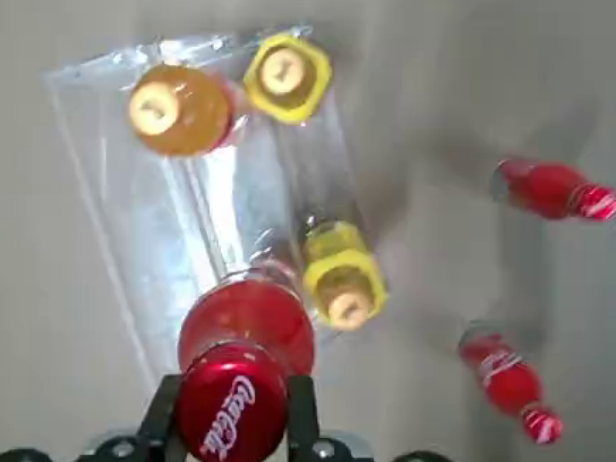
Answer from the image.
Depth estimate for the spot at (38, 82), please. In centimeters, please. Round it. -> 60 centimeters
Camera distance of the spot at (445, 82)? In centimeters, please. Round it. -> 60 centimeters
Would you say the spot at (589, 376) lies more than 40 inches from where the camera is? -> no
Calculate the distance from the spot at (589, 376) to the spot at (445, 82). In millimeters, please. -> 376 millimeters
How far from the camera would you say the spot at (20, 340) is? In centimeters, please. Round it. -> 66 centimeters
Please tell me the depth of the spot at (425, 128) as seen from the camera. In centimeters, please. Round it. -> 61 centimeters
